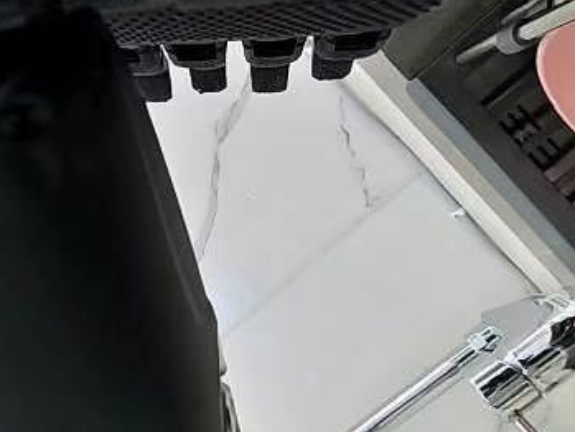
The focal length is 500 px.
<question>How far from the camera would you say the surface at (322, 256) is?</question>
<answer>487 mm.</answer>
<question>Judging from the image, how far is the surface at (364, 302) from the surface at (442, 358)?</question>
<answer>86 mm.</answer>
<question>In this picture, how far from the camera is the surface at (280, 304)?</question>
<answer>492 mm.</answer>
